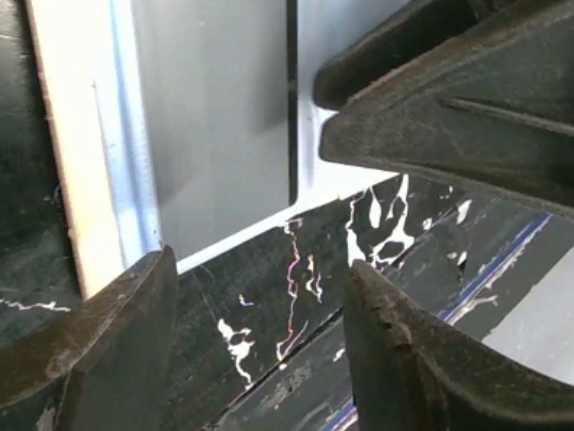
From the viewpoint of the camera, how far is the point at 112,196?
0.174 meters

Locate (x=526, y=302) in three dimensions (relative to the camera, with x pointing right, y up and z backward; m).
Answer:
(0.158, -0.057, -0.421)

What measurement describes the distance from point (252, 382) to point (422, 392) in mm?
200

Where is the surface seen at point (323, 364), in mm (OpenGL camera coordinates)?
(17, -69, -294)

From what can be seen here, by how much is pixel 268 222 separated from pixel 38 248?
8.2 cm

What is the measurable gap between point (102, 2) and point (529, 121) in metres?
0.112

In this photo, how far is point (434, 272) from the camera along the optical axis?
1.062 feet

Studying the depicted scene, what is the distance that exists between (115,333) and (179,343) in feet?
0.441

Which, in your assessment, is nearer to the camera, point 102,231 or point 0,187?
point 0,187

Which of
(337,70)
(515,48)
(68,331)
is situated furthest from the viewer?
(337,70)

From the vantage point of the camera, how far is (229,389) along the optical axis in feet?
0.830

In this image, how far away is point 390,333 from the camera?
9.3 cm

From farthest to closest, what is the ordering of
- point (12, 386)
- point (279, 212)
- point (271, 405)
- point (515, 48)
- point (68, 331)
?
point (271, 405)
point (279, 212)
point (515, 48)
point (68, 331)
point (12, 386)

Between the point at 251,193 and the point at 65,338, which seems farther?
the point at 251,193

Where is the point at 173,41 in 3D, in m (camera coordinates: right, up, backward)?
(-0.030, 0.046, -0.164)

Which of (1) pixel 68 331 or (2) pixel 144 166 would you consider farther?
(2) pixel 144 166

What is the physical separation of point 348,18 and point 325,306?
0.411 ft

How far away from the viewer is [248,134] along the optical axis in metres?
0.195

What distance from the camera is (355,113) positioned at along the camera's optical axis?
168 millimetres

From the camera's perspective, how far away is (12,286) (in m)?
0.170

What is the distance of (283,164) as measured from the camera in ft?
0.696

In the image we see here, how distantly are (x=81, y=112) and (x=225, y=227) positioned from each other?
0.220ft

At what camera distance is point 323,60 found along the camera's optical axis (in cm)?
20.2
